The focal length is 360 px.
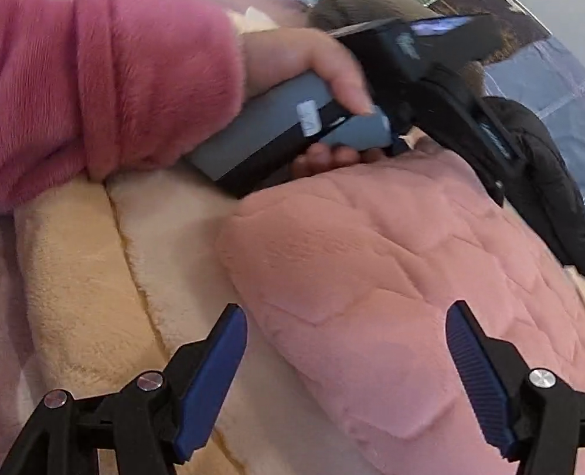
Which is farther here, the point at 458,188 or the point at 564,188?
the point at 564,188

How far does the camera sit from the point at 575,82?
85.8 centimetres

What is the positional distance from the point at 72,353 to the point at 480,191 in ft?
0.726

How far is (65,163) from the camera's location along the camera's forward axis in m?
0.142

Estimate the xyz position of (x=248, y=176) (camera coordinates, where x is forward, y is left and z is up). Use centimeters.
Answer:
(19.1, 2.4, 3.2)

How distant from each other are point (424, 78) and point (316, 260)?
114 millimetres

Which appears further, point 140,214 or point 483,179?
point 483,179

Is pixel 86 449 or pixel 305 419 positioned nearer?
pixel 86 449

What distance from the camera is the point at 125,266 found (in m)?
0.148

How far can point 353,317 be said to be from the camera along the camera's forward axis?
131 millimetres

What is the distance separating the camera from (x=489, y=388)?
72 mm

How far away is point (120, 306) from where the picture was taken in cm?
13.6

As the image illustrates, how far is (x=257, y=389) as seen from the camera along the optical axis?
14.3cm

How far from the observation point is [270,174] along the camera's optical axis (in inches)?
7.69

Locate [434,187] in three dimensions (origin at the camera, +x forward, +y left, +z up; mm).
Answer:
(172, -71, 25)

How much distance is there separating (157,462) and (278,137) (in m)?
0.159

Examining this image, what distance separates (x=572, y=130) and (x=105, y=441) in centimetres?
127.1

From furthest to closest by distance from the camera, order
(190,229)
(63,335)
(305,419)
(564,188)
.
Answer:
(564,188) > (190,229) > (305,419) > (63,335)

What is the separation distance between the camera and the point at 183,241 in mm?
169

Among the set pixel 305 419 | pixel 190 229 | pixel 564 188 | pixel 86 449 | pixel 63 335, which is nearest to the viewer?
pixel 86 449

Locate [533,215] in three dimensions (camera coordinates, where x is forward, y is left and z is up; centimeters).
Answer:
(40.5, -31.9, 2.6)

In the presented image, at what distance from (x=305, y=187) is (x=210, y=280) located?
0.061m

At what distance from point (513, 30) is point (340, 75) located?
127.3 cm
